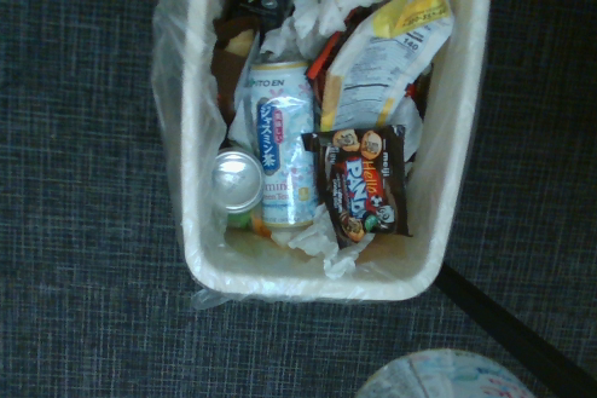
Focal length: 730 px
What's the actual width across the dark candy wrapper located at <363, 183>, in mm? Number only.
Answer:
81
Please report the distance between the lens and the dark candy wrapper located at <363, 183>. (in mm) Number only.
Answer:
629
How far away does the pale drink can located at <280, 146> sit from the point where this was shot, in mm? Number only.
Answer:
618
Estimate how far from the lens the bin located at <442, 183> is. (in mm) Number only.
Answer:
591
